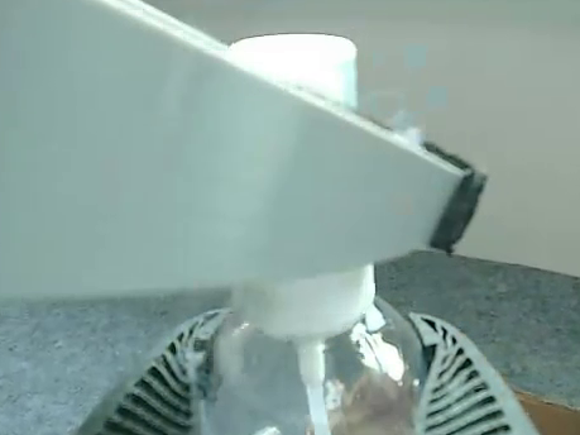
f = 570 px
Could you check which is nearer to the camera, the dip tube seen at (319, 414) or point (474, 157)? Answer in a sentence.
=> Looking at the dip tube seen at (319, 414) and point (474, 157), the camera sits closer to the dip tube seen at (319, 414).
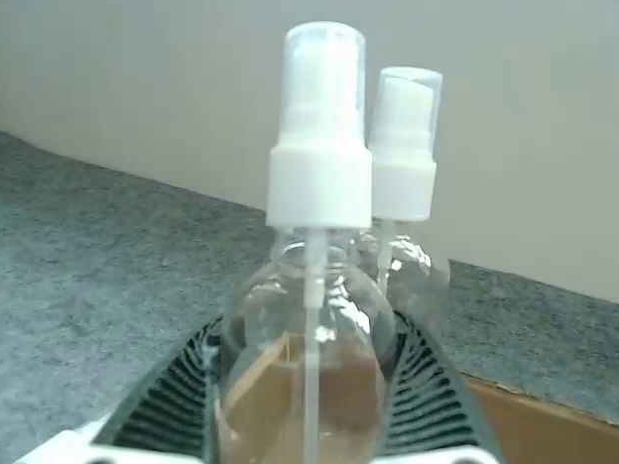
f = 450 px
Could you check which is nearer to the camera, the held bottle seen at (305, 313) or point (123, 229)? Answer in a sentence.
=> Looking at the held bottle seen at (305, 313) and point (123, 229), the camera sits closer to the held bottle seen at (305, 313).
